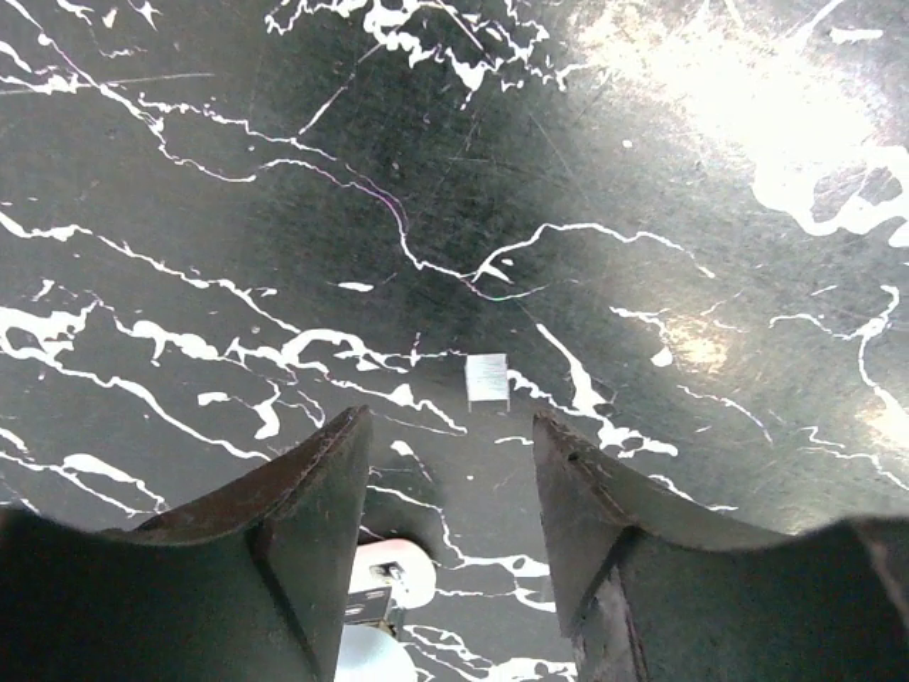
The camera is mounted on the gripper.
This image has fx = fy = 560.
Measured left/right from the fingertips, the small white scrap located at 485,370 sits 1.1 cm to the right.
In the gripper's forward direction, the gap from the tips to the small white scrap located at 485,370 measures 2.6 cm.
